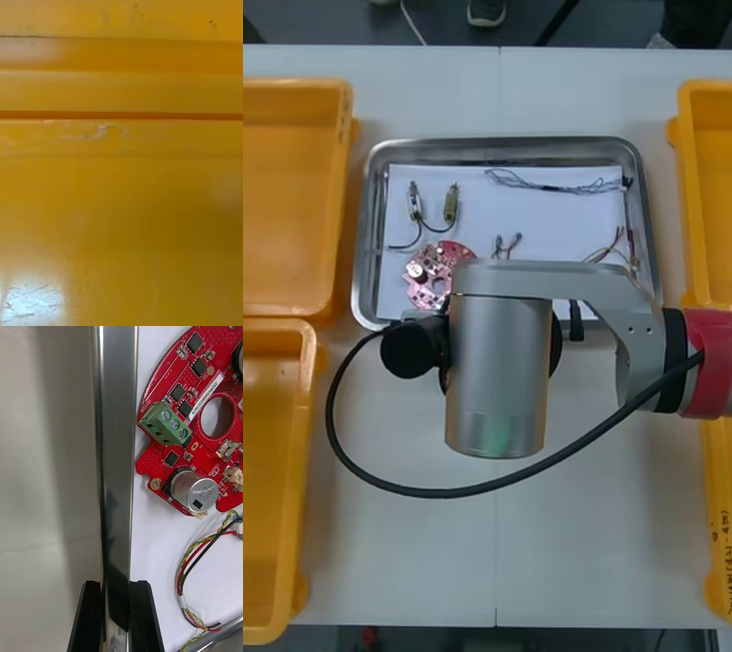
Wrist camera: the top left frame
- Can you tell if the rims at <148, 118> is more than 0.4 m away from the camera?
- no
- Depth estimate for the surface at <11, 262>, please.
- 0.257 m
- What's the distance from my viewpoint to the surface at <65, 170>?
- 0.240 m
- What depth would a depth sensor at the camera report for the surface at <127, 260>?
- 0.264 m
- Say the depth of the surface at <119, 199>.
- 0.249 m
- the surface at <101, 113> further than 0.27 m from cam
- no
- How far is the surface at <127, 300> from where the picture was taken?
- 0.274 m
